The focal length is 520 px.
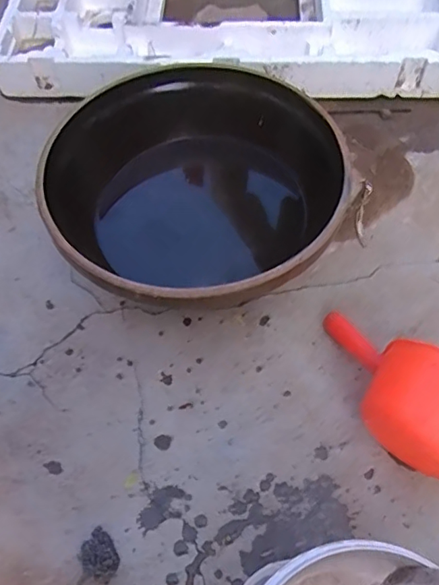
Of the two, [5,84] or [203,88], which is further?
[5,84]

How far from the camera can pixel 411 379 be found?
1.977ft

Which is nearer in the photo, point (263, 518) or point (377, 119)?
point (263, 518)

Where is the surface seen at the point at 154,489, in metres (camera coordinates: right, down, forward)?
(-0.085, 0.260, 0.688)

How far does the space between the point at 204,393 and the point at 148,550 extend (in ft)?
0.711

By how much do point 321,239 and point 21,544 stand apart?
544mm

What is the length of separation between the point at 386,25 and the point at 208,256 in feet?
2.205

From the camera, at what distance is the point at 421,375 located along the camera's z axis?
1.957 ft

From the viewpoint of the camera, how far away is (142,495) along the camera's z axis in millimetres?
685

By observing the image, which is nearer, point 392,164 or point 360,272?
point 360,272

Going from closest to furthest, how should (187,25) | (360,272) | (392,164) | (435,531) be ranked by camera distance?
(435,531) < (360,272) < (392,164) < (187,25)

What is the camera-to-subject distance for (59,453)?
72.1 centimetres

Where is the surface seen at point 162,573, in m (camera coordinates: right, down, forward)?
(-0.070, 0.345, 0.637)

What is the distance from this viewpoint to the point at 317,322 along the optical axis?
80.1 centimetres

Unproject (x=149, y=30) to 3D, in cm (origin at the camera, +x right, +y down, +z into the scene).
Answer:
(-14.3, -53.7, 110.1)

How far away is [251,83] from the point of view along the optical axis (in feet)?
2.913

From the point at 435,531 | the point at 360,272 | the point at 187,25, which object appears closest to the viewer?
the point at 435,531

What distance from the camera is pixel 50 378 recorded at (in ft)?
2.575

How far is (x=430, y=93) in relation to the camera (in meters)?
1.059

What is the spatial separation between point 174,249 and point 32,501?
421 millimetres

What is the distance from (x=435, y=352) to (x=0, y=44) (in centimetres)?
106.3

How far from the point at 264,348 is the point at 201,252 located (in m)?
0.192

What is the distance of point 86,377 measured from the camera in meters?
0.783
